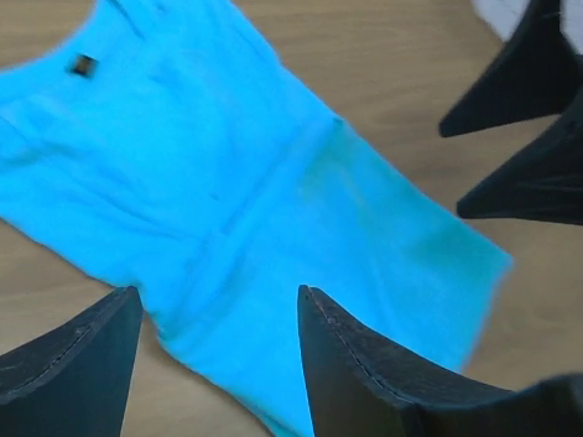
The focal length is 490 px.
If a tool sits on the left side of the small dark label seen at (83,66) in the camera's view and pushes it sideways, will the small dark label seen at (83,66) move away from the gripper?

No.

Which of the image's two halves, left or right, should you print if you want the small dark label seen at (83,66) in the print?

Left.

